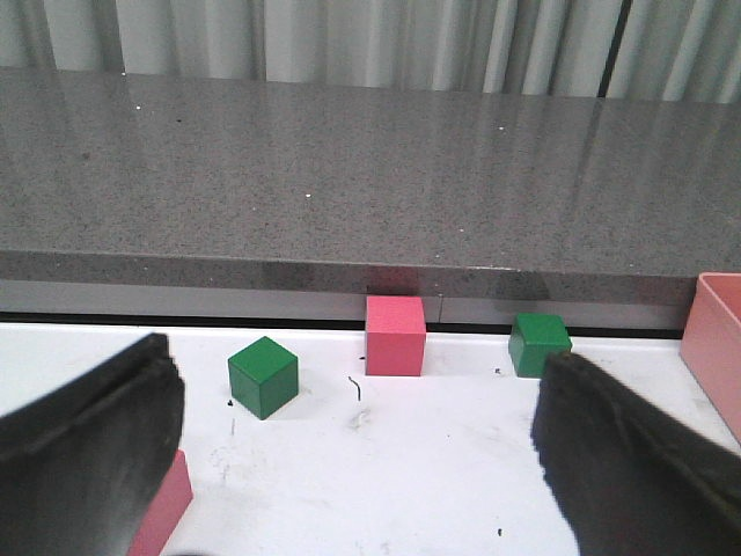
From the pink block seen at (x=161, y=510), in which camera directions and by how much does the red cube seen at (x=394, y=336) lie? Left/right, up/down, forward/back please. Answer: right 0.177 metres; up 0.105 metres; forward 0.146 metres
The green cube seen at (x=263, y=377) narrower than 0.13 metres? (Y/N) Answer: Y
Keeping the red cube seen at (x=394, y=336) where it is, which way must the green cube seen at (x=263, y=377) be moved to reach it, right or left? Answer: right
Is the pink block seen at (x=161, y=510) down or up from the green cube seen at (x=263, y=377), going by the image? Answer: down
